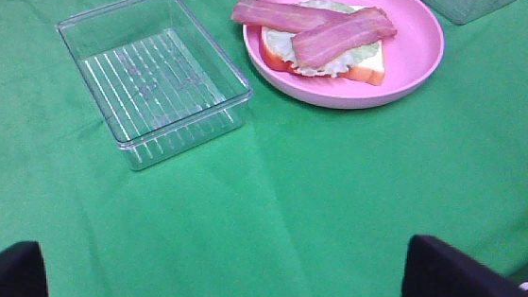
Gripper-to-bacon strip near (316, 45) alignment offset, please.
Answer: 10.0 centimetres to the right and 0.1 centimetres up
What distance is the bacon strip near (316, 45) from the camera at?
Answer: About 47.7 centimetres
